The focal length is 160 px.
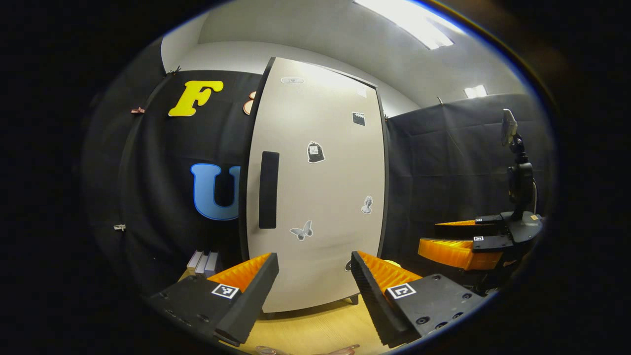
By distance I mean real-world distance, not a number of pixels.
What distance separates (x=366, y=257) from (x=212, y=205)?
2.393 feet

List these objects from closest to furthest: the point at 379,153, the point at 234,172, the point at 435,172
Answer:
1. the point at 379,153
2. the point at 234,172
3. the point at 435,172

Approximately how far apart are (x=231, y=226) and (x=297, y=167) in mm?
566

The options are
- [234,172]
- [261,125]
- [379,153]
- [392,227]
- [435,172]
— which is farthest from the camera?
[392,227]

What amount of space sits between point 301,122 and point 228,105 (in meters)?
0.670

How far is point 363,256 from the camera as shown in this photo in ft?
0.425

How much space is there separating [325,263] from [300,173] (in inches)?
9.92

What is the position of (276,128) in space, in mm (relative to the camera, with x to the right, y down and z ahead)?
(-79, -123, 316)

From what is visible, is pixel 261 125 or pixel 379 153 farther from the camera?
pixel 379 153

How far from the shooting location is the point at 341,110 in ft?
1.231

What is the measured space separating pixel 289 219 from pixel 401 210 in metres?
1.015

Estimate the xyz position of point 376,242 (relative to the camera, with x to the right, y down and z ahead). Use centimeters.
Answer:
(17.8, 20.2, 39.0)

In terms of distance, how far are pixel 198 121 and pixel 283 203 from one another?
0.744 metres

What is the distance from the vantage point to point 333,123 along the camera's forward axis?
0.363m

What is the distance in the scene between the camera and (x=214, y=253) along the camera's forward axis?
17.06 inches

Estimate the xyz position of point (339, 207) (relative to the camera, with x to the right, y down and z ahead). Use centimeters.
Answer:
(6.0, 7.4, 35.4)

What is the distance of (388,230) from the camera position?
3.441ft

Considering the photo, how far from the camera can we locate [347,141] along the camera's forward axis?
37.3 cm

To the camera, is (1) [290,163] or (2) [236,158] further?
(2) [236,158]

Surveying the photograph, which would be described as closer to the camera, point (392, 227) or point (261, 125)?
point (261, 125)

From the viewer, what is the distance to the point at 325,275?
0.329m

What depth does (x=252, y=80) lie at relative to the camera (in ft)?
2.611

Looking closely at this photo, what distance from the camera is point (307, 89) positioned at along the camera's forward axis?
13.70 inches
